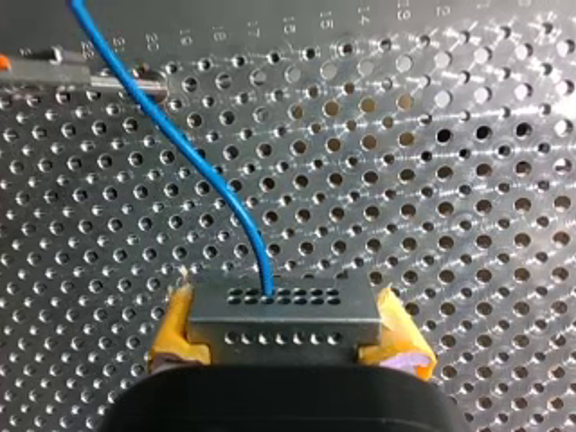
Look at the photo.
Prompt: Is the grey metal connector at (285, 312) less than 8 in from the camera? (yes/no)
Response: yes

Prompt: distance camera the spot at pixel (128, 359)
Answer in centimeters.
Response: ~35.9 cm

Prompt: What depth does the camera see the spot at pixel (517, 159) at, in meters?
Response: ~0.296 m

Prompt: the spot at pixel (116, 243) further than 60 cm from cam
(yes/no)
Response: no

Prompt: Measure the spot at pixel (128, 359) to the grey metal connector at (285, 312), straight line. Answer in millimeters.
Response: ~267 mm

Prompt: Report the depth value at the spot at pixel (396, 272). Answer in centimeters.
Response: ~31.9 cm

